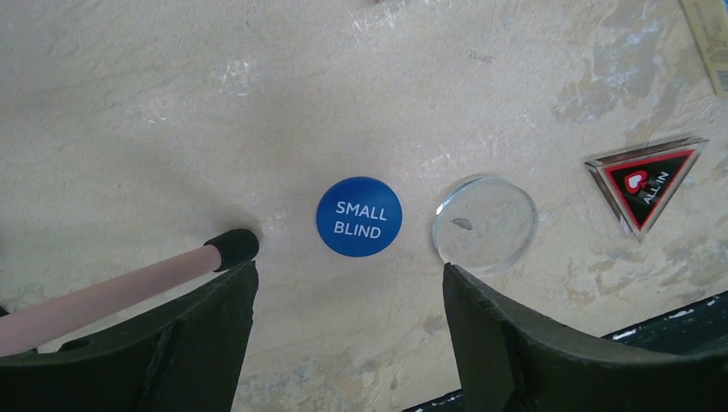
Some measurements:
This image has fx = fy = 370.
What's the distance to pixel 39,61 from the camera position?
Roughly 16.2 cm.
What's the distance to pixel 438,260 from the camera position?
Roughly 23.2 cm.
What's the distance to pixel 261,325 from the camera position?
Roughly 23.4 cm.
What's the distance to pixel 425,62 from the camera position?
Roughly 18.3 cm.
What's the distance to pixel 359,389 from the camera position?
Roughly 26.7 cm.
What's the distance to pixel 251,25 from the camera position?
Roughly 16.7 cm.
